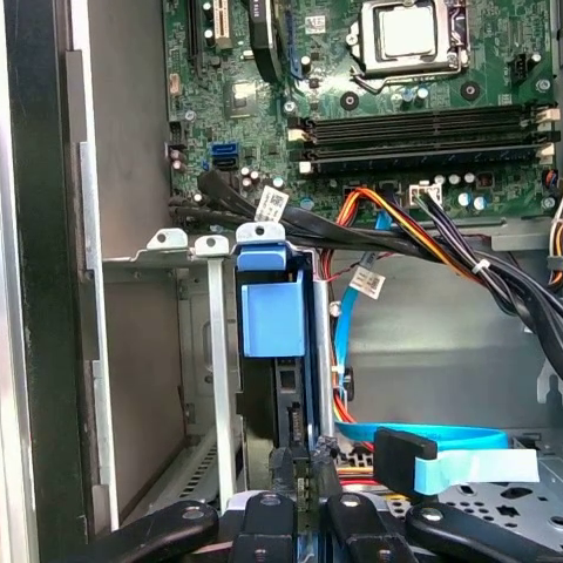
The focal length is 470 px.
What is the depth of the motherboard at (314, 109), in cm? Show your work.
Real size: about 24.0 cm
Edges: (168, 109), (556, 109)
Apparent size = 556 - 168 = 388 px
Depth = focal length * real size / apparent size = 470 * 24.0 / 388 = 29.1 cm
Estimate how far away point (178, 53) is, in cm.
30.9
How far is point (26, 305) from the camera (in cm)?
15.7
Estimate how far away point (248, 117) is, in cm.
30.4
